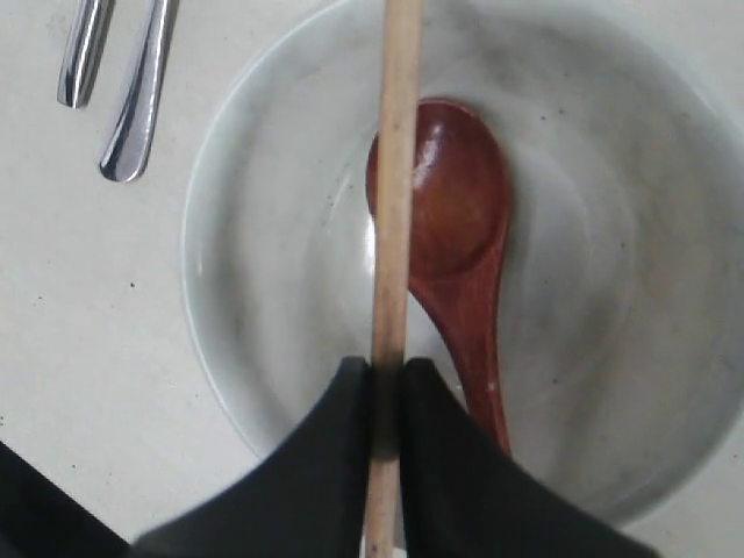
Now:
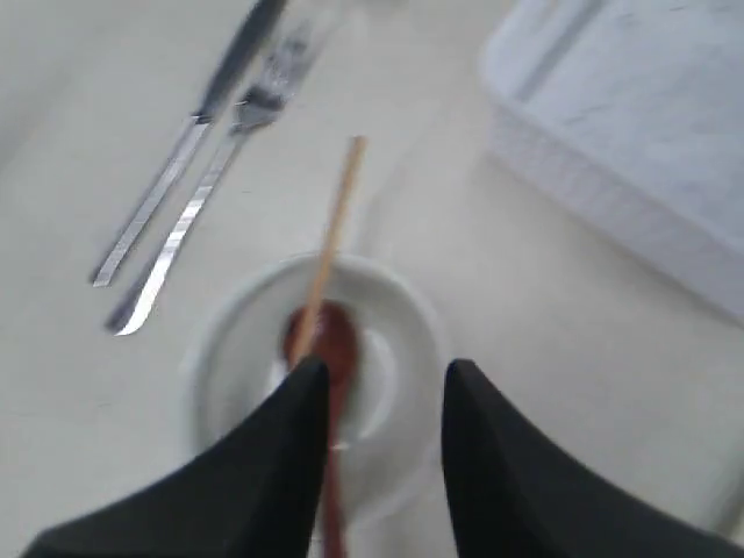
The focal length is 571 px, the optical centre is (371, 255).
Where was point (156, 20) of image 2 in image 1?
out of view
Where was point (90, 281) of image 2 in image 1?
[61, 98]
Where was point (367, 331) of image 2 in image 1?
[526, 151]
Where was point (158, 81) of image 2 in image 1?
out of view
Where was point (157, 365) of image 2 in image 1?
[182, 225]
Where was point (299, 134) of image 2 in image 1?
out of view
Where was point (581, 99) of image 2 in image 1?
out of view
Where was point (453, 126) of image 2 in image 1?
out of view
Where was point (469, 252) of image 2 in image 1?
out of view
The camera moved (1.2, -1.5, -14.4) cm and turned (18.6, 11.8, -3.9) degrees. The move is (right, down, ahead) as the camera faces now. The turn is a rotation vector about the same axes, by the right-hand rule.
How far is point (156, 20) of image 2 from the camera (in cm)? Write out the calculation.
Same point in image 1: out of view, so can't triangulate
Depth by eye ≈ 36.3 cm
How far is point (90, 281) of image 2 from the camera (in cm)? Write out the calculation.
Same point in image 1: (61, 98)
Lens distortion: small
Without the rotation = (61, 98) rotated by (-18.6, -11.8, 3.9) degrees = (-87, 252)
Shift in x = -87 − 90 = -177 px
Pixels from centre = -87 − 371 = -458 px
Depth = (focal length × move right − pixels from centre × move ahead) / shift = (571 × 1.2 − (-458) × (-14.4)) / (-177) = (685.2 − 6595.2) / (-177) = -5910 / (-177) = 33.4 cm
